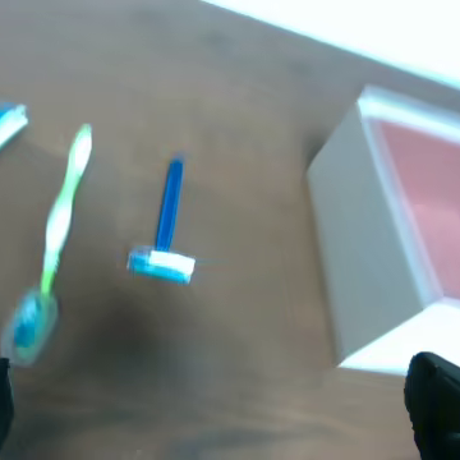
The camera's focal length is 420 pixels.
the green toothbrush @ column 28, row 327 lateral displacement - 0.098 m to the left
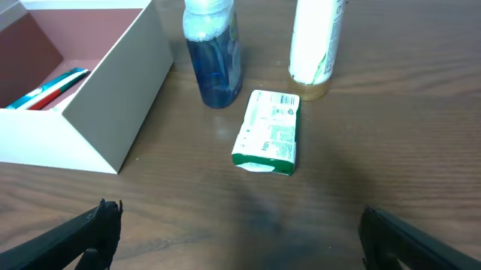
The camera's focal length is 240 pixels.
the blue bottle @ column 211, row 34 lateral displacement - 0.025 m to the left
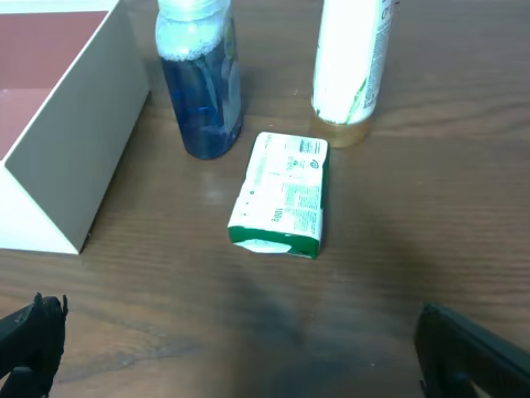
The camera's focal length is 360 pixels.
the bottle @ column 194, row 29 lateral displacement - 0.027 m to the left
